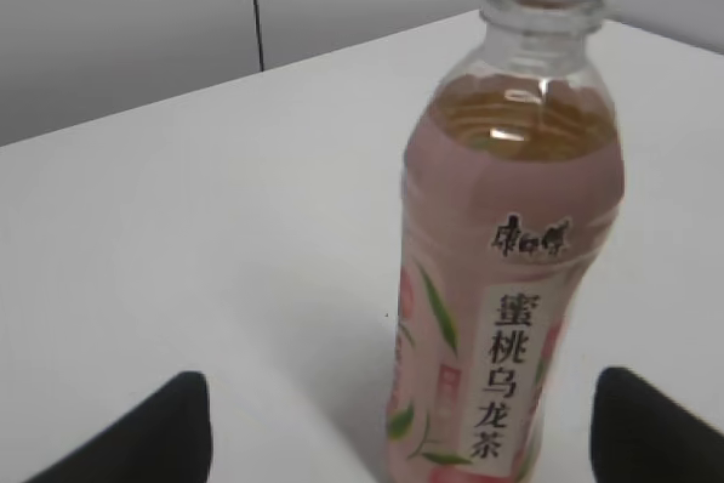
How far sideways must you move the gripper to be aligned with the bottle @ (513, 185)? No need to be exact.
Right 3cm.

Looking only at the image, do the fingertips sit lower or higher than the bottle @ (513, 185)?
Lower.

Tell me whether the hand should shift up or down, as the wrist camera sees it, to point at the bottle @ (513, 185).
Up.

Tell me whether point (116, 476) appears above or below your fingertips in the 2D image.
Below.

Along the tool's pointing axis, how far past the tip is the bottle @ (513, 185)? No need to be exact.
Approximately 4cm.

